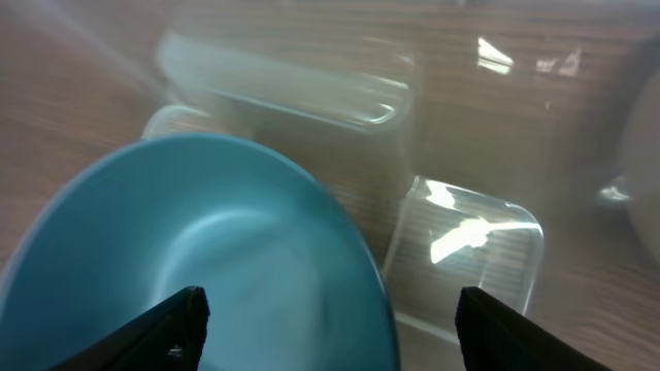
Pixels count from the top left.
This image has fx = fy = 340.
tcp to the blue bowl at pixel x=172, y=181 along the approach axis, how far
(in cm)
6.8 cm.

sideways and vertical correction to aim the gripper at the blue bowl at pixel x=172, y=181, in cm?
7.1 cm to the left / 0.8 cm up.

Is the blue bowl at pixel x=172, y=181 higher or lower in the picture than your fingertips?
Higher.

